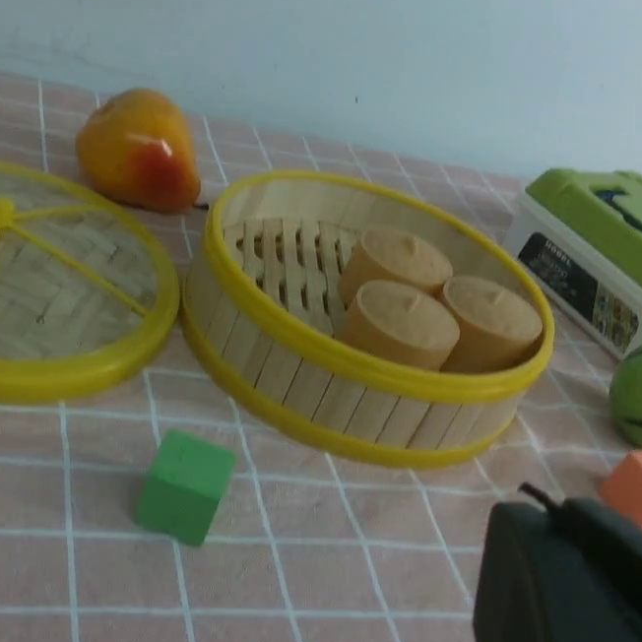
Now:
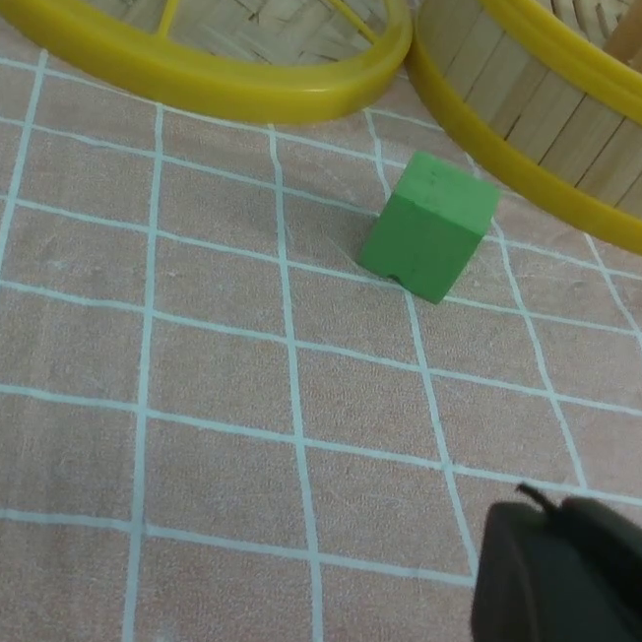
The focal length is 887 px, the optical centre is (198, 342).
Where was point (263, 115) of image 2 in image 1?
[54, 396]
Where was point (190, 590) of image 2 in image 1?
out of view
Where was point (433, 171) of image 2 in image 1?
[182, 446]
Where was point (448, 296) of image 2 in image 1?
[209, 538]
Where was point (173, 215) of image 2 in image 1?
out of view
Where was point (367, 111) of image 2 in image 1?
[146, 372]
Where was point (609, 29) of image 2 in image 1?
[343, 264]
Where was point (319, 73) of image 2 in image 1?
[96, 356]
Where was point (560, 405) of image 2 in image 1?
[297, 620]
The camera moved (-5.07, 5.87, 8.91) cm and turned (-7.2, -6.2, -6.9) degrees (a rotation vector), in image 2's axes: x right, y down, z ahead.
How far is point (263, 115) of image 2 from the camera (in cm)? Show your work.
Match in image 1: (54, 396)
Lens distortion: small
With the camera's turn undone = (54, 396) rotated by (7.2, 6.2, 6.9) degrees = (152, 273)
Shift in y = 273 - 115 = 158 px
Pixels from centre = 273 - 342 = -69 px
Depth = (focal length · move down - pixels from centre · move ahead) / shift = (887 · 5.87 - (-69) · 8.91) / 158 = (5206.69 - (-614.79)) / 158 = 5821.48 / 158 = 36.8 cm
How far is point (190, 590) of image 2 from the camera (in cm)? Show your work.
Match in image 1: out of view, so can't triangulate
Depth by eye ≈ 21.9 cm
